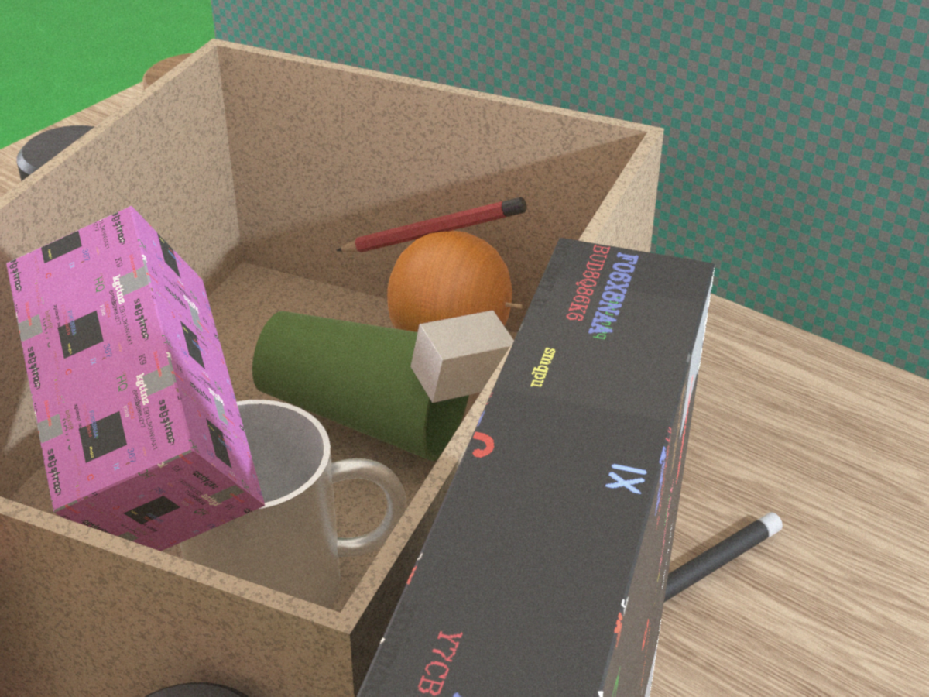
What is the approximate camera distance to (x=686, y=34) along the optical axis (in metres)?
0.917

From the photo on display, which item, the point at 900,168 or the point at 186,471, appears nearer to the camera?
the point at 186,471

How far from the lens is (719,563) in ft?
2.304

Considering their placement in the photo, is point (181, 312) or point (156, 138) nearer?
point (181, 312)

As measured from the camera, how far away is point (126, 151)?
0.768 meters

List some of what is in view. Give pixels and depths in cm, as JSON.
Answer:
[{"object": "marker", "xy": [721, 554], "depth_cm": 70.4}, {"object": "pencil", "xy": [437, 225], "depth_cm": 78.4}]

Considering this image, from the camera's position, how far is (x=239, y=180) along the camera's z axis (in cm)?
89.0

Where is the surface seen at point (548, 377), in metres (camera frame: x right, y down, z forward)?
(0.024, 0.008, 0.377)

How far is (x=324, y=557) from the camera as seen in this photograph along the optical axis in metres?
0.657

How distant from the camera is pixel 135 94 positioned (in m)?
1.143

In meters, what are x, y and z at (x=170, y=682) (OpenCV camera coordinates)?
(-0.119, 0.135, 0.526)

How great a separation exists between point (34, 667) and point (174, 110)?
0.372m

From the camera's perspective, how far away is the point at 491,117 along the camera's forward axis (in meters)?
0.781

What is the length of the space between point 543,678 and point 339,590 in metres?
0.412

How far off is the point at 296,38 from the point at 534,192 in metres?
0.449

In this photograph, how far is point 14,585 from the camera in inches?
20.90

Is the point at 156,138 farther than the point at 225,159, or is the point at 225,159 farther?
the point at 225,159

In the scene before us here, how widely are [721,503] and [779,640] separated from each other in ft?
0.329
